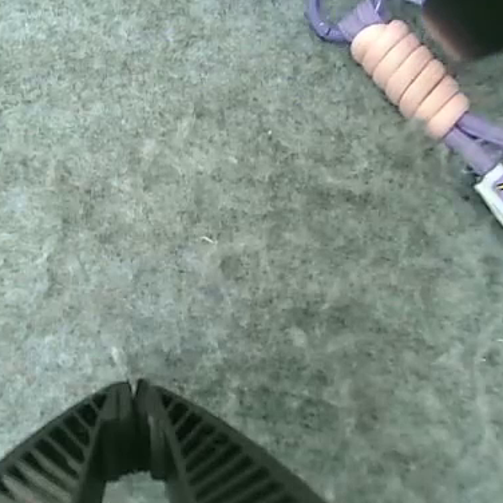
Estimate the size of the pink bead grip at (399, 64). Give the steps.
Real size ≈ 4.0 cm
Edges: (366, 27), (454, 125)
Apparent size = sqrt((454 - 366)^2 + (125 - 27)^2) = 132 px
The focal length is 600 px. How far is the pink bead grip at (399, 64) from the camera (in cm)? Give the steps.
Distance from the camera = focal length * real size / apparent size = 600 * 4.0 / 132 = 18.2 cm
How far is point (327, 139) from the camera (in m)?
0.180
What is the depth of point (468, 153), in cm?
18.0
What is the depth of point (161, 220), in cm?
17.0
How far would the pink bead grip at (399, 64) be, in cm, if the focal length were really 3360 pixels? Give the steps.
Distance from the camera = focal length * real size / apparent size = 3360 * 4.0 / 132 = 101.8 cm
